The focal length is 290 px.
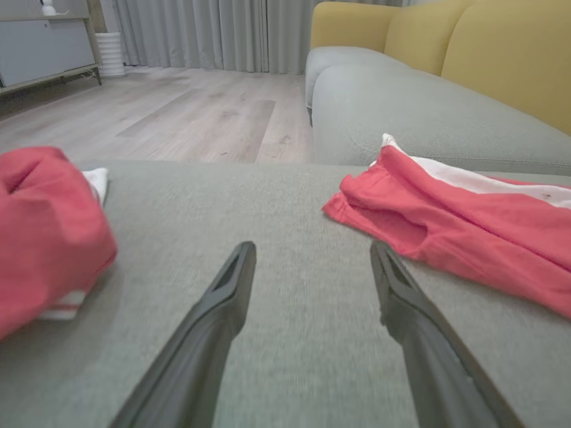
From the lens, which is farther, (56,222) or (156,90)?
(156,90)

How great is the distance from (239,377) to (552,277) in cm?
18.5

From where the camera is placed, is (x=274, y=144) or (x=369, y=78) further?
(x=274, y=144)

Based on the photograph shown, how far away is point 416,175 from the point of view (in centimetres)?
26.1

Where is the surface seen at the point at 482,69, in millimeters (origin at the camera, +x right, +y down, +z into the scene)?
(746, -551, 1047)

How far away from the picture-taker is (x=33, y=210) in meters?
0.137

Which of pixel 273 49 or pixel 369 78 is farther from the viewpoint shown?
pixel 273 49

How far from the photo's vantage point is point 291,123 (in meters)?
1.752

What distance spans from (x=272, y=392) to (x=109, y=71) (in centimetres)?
330.6

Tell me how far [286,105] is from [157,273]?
211.5cm

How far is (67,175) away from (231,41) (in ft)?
11.727

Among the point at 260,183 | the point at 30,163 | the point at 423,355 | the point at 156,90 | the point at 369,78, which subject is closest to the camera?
the point at 423,355

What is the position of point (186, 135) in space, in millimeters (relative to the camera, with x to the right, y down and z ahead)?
(-496, -395, 1536)

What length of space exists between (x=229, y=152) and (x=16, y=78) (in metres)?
1.430

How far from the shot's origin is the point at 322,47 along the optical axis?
2.372 m

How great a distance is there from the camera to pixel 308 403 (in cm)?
12.4

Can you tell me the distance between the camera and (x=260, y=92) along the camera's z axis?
8.024 ft

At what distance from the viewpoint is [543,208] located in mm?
204

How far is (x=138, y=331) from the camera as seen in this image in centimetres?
15.7

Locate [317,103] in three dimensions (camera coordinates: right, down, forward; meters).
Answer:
(0.135, -0.453, 1.202)

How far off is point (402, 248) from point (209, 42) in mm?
3703

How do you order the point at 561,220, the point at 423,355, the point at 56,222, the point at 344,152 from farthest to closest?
the point at 344,152 → the point at 561,220 → the point at 56,222 → the point at 423,355

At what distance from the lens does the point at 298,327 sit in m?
0.155
